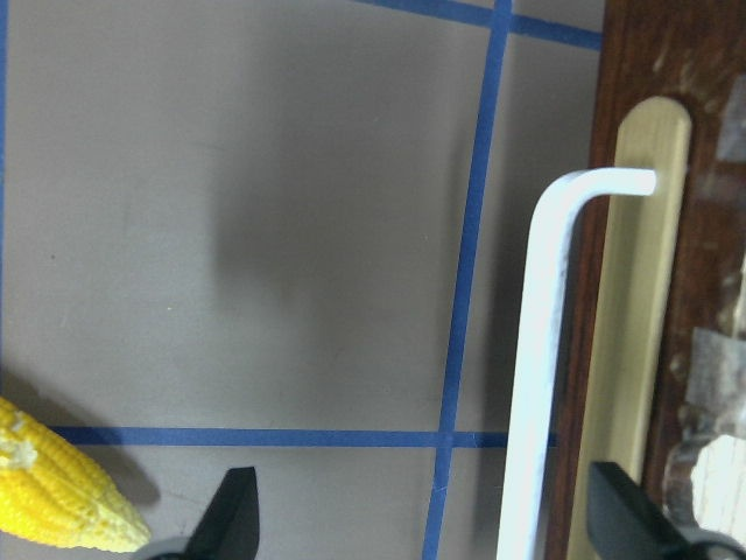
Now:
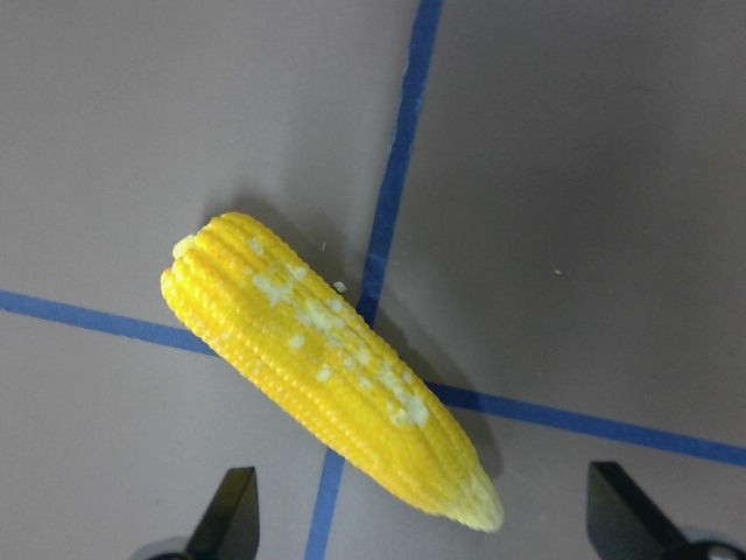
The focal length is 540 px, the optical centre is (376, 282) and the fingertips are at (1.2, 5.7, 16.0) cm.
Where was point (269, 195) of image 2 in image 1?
out of view
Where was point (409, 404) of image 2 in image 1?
[17, 451]
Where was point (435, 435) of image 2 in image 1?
[46, 474]
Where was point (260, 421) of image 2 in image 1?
out of view
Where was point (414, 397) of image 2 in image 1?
[23, 444]
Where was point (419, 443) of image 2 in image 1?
[26, 485]
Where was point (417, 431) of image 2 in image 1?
[24, 473]
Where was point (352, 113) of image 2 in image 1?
out of view
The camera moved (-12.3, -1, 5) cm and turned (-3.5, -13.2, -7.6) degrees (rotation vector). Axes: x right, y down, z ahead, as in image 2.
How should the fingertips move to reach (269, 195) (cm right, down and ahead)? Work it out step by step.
In image 1: out of view, so can't triangulate
Depth by eye ≈ 24.4 cm
Right of the camera = (x − centre x) × depth ÷ focal length = (269 − 376) × 24.4 ÷ 540 = -4.8 cm
Down from the camera = (y − centre y) × depth ÷ focal length = (195 − 282) × 24.4 ÷ 540 = -3.9 cm
Offset = (right, down, depth) − fingertips = (-4.8, -3.9, 24.4) − (1.2, 5.7, 16.0) = (-6.0, -9.6, 8.4) cm
Between the fingers? no
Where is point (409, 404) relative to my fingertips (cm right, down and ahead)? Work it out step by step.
In image 1: (17, 451)
Lens distortion: small
Corrected for the turn = (17, 451) rotated by (3.5, 13.2, 7.6) degrees = (164, 364)
Disparity in x = 164 − 409 = -245 px
Pixels from centre = 164 − 376 = -212 px
Depth = (focal length × move right − pixels from centre × move ahead) ÷ disparity = (540 × (-12.3) − (-212) × 5) ÷ (-245) = (-6642 − (-1060)) ÷ (-245) = -5582 ÷ (-245) = 22.8 cm
Right of the camera = (x − centre x) × depth ÷ focal length = (409 − 376) × 22.8 ÷ 540 = 1.4 cm
Down from the camera = (y − centre y) × depth ÷ focal length = (404 − 282) × 22.8 ÷ 540 = 5.2 cm
Offset = (right, down, depth) − fingertips = (1.4, 5.2, 22.8) − (1.2, 5.7, 16.0) = (0.2, -0.5, 6.8) cm
Between the fingers? no
